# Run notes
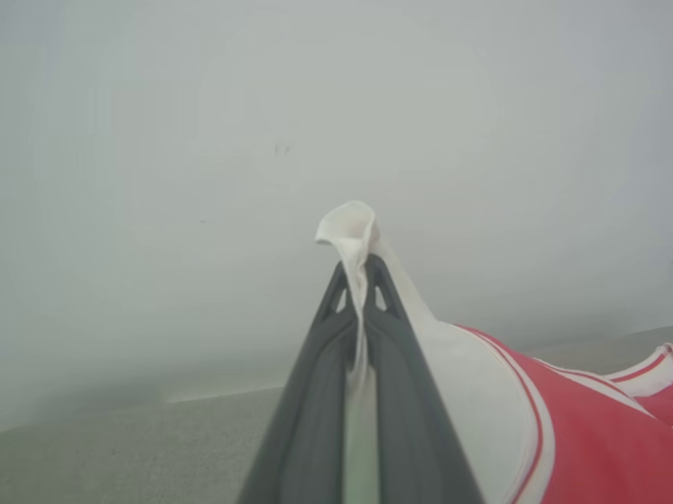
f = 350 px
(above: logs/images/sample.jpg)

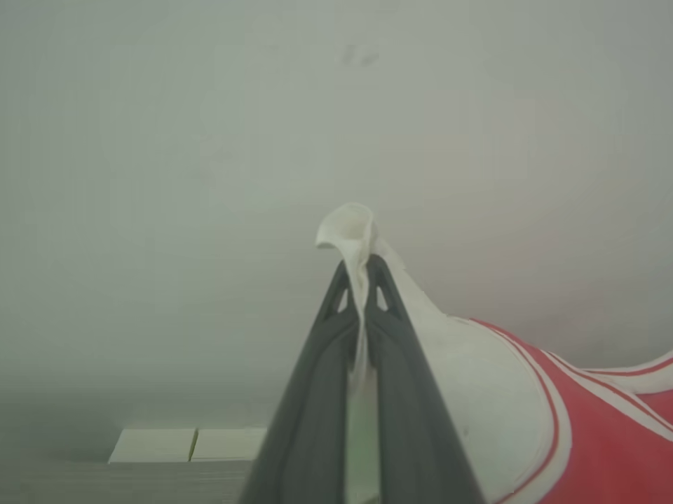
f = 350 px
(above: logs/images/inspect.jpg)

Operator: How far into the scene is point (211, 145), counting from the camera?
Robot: 263 millimetres
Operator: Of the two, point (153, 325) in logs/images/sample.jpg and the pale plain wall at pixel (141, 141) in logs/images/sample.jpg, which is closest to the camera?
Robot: The pale plain wall at pixel (141, 141) in logs/images/sample.jpg
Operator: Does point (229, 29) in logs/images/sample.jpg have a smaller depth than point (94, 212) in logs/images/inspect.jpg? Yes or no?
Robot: No
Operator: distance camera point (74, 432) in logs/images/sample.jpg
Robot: 398 millimetres
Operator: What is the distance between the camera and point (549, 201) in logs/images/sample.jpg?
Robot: 478 millimetres
